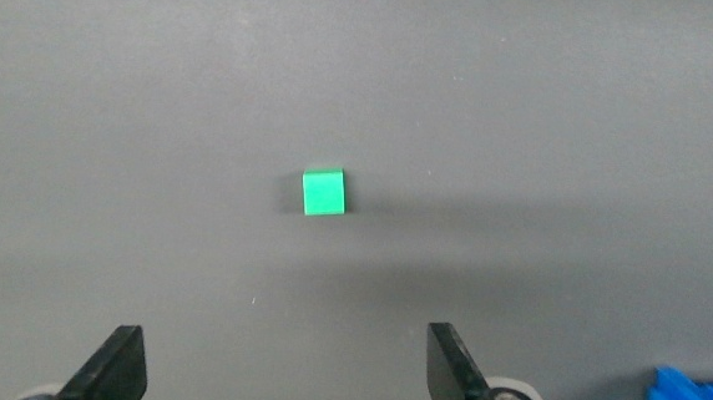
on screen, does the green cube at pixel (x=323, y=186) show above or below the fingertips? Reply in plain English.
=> The green cube at pixel (x=323, y=186) appears above the fingertips in the image.
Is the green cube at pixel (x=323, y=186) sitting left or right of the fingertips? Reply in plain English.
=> The green cube at pixel (x=323, y=186) lies to the gripper's right.
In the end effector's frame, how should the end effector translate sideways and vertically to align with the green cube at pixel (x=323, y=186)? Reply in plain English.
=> To line the gripper up with the green cube at pixel (x=323, y=186) in its own frame, it should move 1.5 cm right and 2.8 cm up.
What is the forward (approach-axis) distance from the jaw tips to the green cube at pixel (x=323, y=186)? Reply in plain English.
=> The remaining forward travel before the fingers are even with the green cube at pixel (x=323, y=186) is 26.8 cm.
